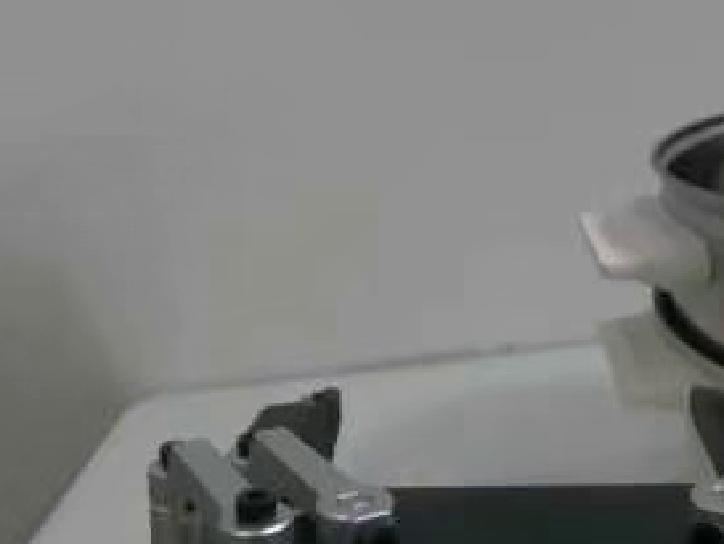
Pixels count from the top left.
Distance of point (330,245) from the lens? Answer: approx. 73.1 cm
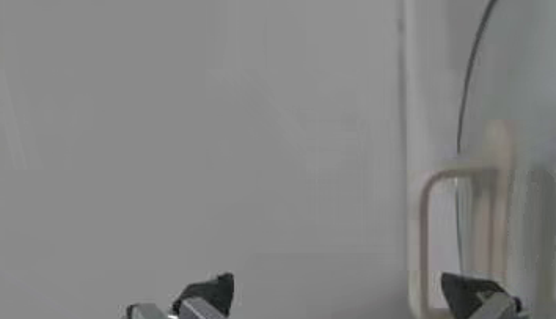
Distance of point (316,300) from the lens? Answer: approx. 67.3 cm
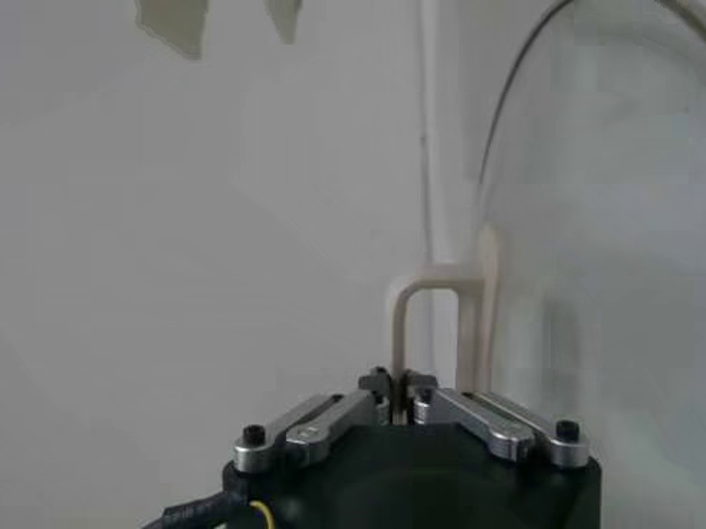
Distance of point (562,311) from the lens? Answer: approx. 23.0 cm
